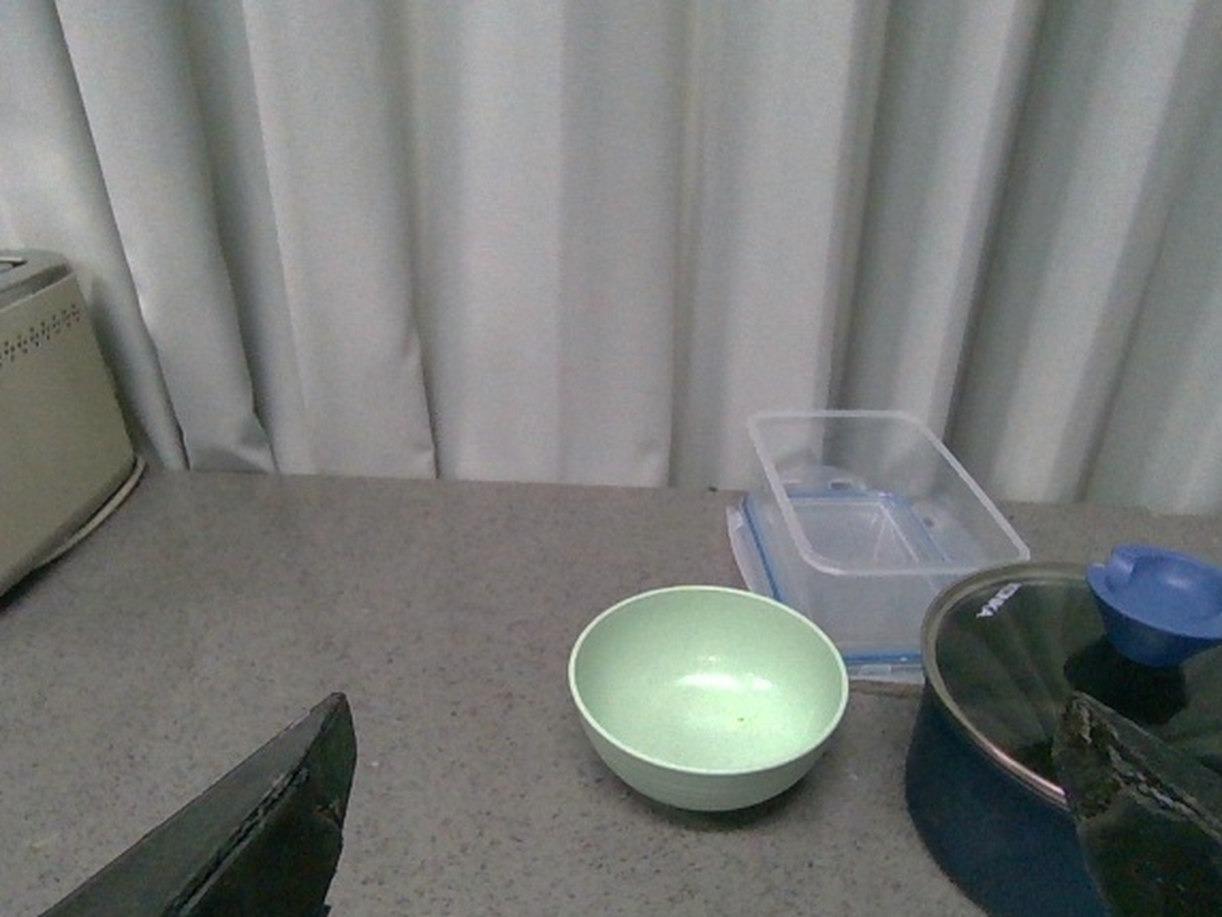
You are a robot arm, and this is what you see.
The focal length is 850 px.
Should a planner that only sees the left half of the picture be able to grasp the pot at (x=1152, y=631)?
Answer: no
Which side edge, left or right, would the pot at (x=1152, y=631) leave the frame through if it took the longest horizontal path out?
Answer: left
